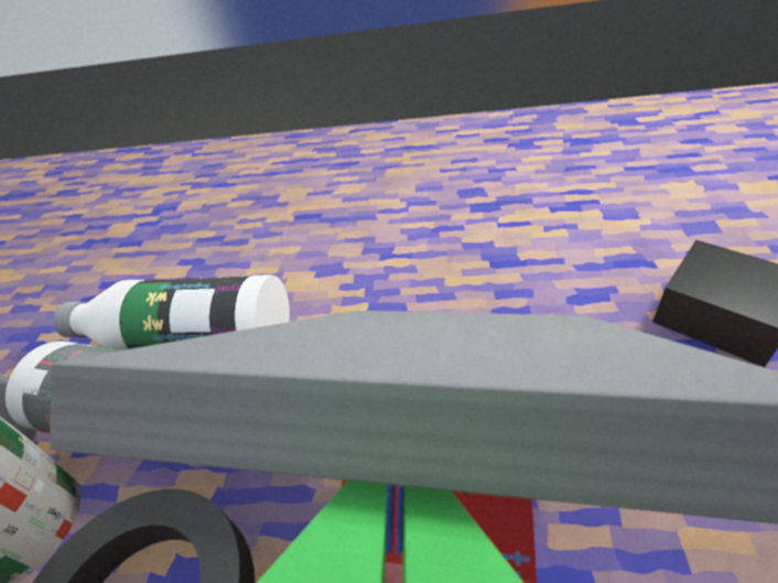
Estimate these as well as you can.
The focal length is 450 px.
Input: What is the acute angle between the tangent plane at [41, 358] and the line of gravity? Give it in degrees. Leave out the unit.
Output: 86
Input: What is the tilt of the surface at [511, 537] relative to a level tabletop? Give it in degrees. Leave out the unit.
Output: 0
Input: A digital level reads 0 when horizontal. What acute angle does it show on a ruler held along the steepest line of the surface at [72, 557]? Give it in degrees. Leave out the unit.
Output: 0
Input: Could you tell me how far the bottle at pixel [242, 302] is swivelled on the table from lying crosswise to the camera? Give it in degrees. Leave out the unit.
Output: 6
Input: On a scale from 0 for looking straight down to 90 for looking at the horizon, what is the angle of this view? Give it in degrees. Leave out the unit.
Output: 47
